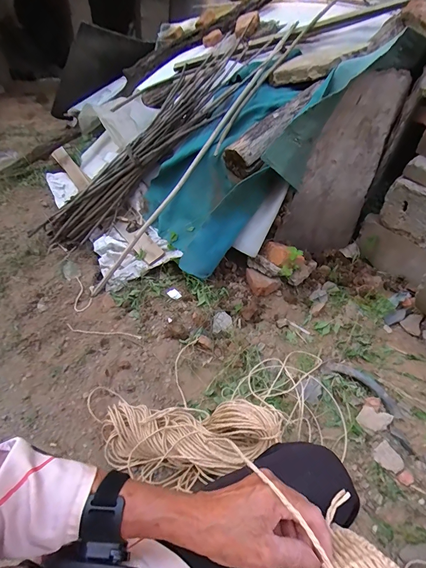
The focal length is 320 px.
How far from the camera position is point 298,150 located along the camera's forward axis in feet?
3.454

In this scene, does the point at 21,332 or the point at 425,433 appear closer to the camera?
the point at 425,433

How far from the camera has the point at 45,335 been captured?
3.683 ft

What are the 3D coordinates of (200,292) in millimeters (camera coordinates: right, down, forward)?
(-47, 31, 1231)

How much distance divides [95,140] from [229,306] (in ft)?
5.435

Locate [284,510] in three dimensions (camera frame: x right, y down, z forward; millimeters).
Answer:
(64, 203, 285)

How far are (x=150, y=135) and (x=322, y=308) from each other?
3.354 ft

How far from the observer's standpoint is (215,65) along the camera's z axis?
4.292 feet

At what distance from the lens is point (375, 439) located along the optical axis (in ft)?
2.773

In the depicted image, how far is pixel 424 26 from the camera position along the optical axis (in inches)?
46.97

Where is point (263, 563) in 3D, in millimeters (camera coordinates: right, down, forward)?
(42, 233, 266)

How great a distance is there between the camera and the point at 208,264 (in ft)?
4.016

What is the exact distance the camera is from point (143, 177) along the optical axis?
4.745 feet

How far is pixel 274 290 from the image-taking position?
1288 millimetres

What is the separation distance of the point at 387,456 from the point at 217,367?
19.93 inches

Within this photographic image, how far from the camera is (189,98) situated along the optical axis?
1374 millimetres

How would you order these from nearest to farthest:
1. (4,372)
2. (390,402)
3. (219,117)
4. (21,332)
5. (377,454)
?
(377,454) → (390,402) → (4,372) → (21,332) → (219,117)

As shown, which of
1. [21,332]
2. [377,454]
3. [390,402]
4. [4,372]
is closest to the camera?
[377,454]

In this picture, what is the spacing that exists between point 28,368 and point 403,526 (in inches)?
43.56

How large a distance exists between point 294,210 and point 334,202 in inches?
7.71

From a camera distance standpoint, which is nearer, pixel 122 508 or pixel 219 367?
pixel 122 508

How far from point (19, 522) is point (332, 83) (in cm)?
125.9

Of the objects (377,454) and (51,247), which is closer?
(377,454)
